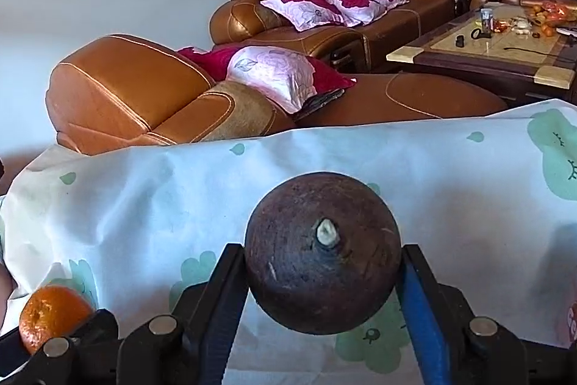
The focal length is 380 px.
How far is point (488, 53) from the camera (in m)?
1.40
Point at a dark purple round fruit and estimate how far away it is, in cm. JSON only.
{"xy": [320, 241], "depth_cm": 9.4}
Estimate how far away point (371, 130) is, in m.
0.20
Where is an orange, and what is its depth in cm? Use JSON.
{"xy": [52, 310], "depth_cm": 13.8}
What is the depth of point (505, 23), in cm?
168.6
